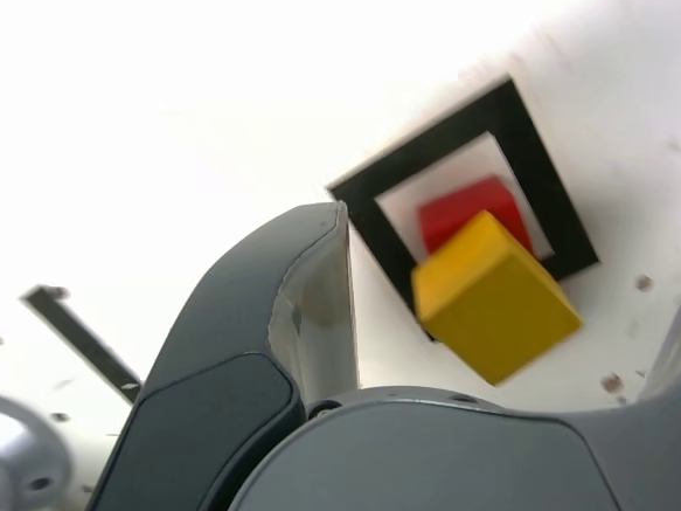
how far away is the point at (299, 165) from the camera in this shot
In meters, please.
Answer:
Somewhere near 0.220 meters.
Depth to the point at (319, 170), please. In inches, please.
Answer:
8.7 inches or so.
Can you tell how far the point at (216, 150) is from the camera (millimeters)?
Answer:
It's roughly 220 millimeters from the lens.
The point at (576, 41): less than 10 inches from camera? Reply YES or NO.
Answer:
YES
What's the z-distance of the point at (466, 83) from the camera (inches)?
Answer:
7.8 inches, roughly.
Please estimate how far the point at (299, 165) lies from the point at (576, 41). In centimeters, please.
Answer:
Estimated: 13.2 centimeters.
